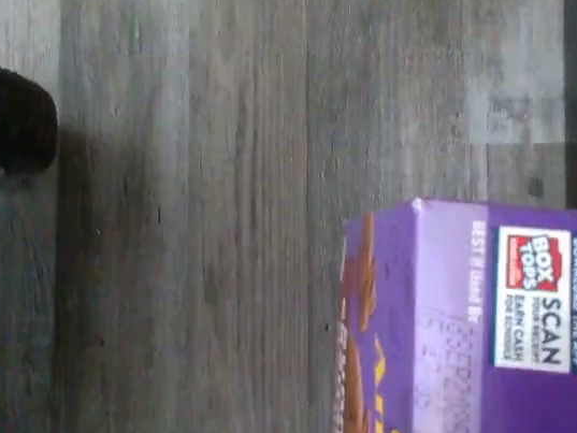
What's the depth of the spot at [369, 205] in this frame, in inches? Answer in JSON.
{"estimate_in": 21.9}
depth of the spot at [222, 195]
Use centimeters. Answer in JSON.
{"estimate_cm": 56.2}
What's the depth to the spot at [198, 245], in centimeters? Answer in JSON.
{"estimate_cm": 55.9}
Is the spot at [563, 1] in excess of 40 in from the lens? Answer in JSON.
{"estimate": false}
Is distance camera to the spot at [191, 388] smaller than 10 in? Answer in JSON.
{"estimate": false}
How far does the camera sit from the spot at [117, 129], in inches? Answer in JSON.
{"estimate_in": 22.4}
